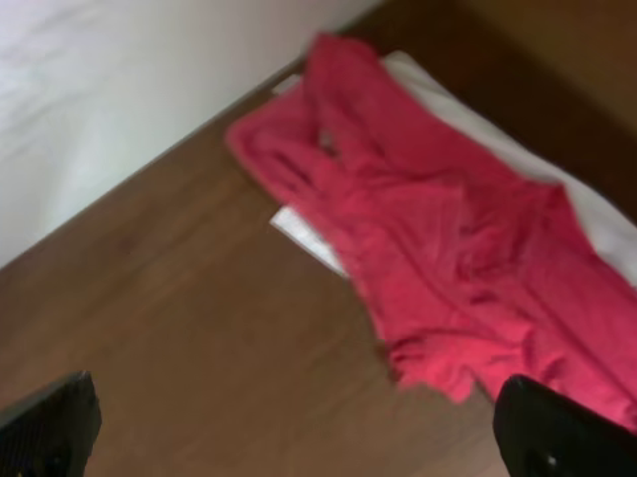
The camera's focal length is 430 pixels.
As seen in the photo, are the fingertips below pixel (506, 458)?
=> no
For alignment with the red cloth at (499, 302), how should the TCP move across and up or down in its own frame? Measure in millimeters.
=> 174 right, then 135 down
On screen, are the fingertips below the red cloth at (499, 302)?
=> yes
